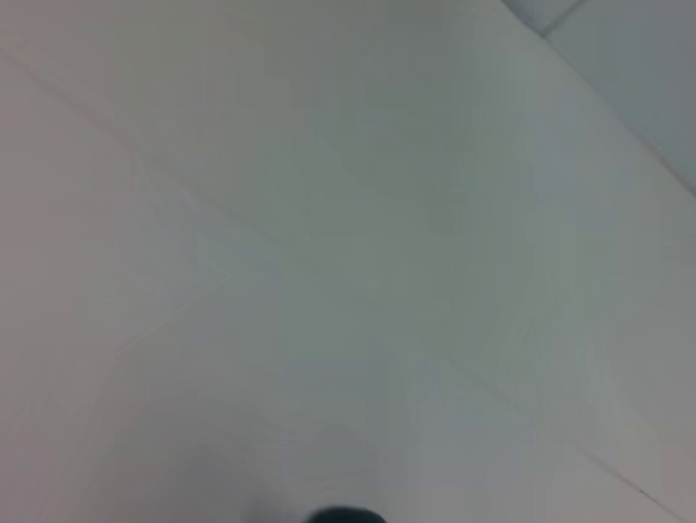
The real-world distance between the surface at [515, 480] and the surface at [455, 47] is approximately 38 cm.
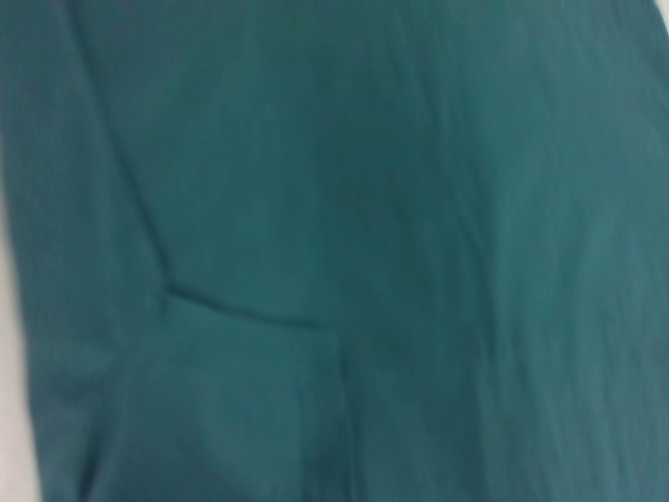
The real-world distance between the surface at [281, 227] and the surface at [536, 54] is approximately 23 cm.
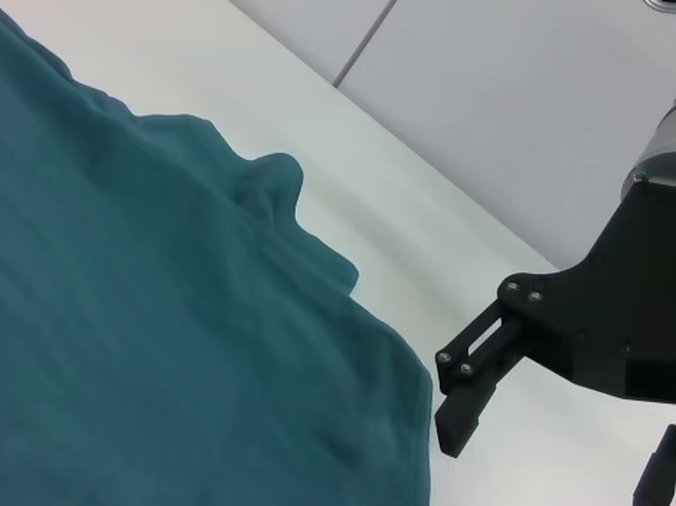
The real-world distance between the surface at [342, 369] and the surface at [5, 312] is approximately 17 cm.
